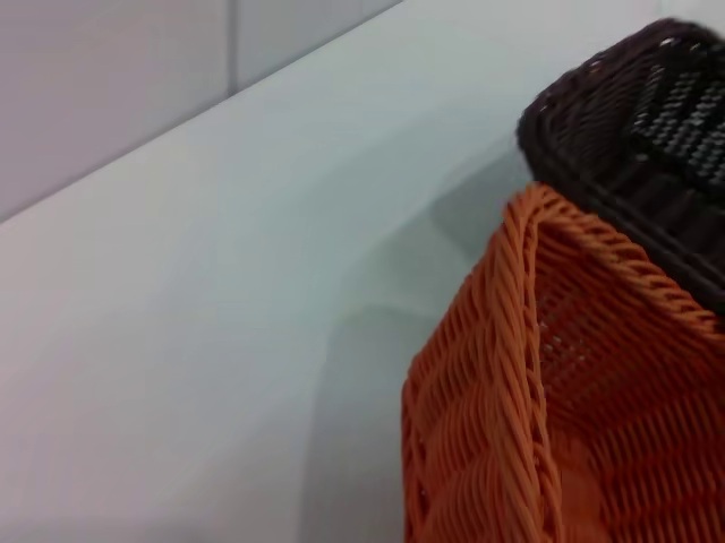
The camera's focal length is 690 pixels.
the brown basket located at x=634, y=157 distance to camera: 55.3cm
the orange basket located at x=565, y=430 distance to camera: 39.9cm
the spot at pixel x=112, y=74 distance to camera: 41.4cm
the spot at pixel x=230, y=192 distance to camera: 46.7cm
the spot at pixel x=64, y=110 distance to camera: 40.5cm
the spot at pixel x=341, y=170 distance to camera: 49.4cm
